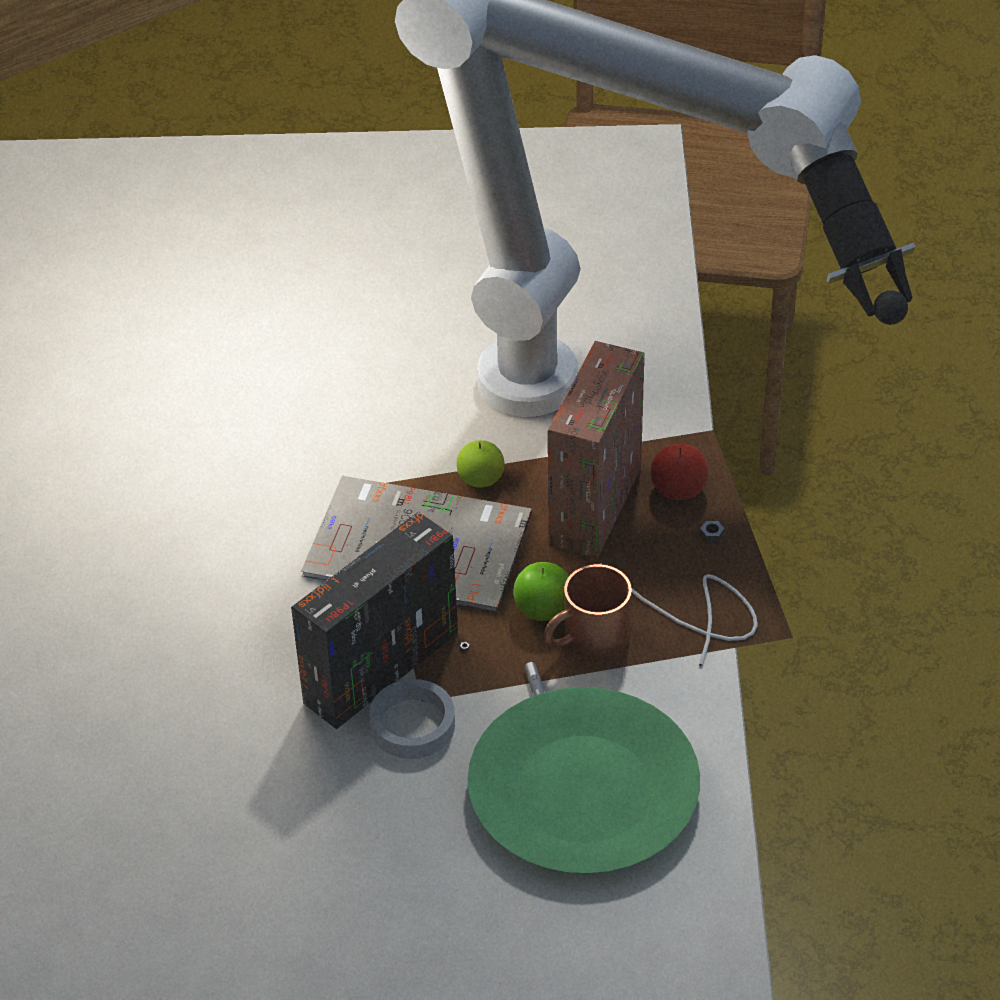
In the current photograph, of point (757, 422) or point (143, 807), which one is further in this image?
point (757, 422)

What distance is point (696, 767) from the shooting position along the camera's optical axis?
271.1cm

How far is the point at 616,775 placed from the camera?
2.732 metres

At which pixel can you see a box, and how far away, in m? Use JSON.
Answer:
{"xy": [595, 448], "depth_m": 2.832}

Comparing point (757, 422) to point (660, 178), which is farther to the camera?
point (757, 422)

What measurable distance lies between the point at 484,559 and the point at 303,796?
15.92 inches

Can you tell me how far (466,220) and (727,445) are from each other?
101.6cm

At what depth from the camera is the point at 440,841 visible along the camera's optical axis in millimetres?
2678

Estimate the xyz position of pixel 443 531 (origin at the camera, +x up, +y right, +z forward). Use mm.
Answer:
(-36, -65, 2769)

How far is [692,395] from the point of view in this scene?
3.165 metres

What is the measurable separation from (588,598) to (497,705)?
18.0 centimetres

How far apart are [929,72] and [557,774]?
2.724 metres

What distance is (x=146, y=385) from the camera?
10.501 ft

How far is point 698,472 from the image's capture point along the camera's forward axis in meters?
2.993

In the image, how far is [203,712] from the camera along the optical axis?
110.74 inches

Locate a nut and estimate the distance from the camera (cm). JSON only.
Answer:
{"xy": [712, 536], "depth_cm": 297.2}

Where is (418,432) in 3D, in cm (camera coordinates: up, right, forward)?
(8.7, -10.5, 312.8)

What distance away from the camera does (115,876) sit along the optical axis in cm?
265.5

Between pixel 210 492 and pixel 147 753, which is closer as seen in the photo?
pixel 147 753
